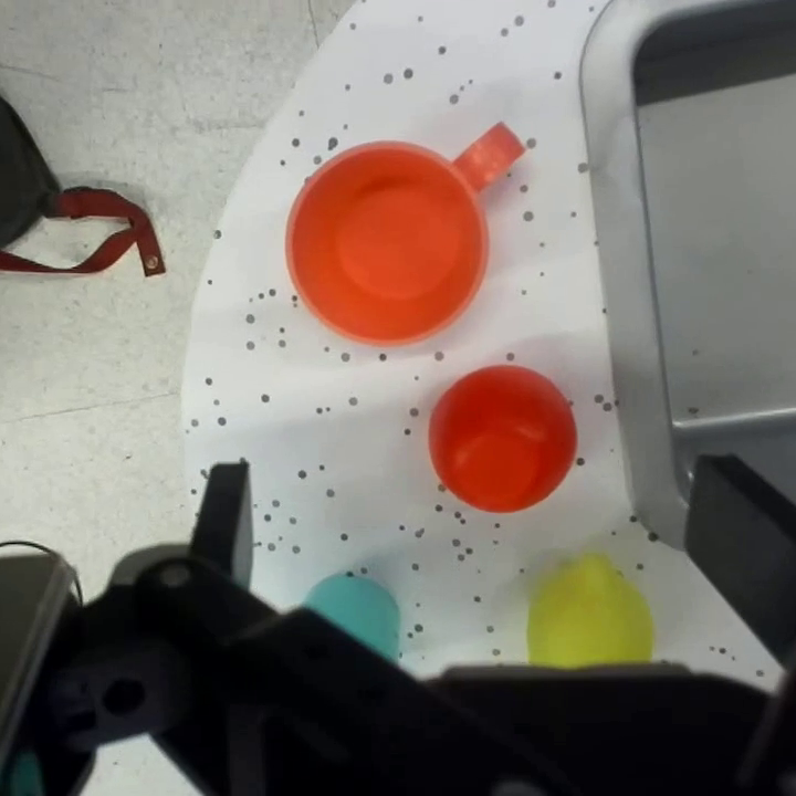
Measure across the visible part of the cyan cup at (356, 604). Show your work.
True span ≈ 3.4 cm
Endpoints: (320, 581), (398, 632)
Span in pixels = √((398 − 320)² + (632 − 581)²) = 93 px
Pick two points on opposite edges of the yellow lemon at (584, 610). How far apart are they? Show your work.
True span ≈ 3.8 cm
Endpoints: (529, 615), (647, 605)
Span in pixels = √((647 − 529)² + (615 − 605)²) = 118 px
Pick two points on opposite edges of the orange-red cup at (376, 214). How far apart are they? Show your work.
True span ≈ 5.8 cm
Endpoints: (302, 191), (487, 250)
Span in pixels = √((487 − 302)² + (250 − 191)²) = 194 px
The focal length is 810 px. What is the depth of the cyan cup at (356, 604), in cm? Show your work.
Distance = focal length × true span / span in pixels = 810 × 3.4 / 93 = 29.6 cm
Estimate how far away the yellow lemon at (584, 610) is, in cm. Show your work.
Distance = focal length × true span / span in pixels = 810 × 3.8 / 118 = 26.1 cm
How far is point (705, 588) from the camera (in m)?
0.271
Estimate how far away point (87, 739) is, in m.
0.112
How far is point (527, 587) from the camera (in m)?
0.294
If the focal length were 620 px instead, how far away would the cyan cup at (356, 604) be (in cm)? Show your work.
Distance = focal length × true span / span in pixels = 620 × 3.4 / 93 = 22.7 cm
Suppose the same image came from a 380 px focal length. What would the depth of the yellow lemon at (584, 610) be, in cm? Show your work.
Distance = focal length × true span / span in pixels = 380 × 3.8 / 118 = 12.2 cm
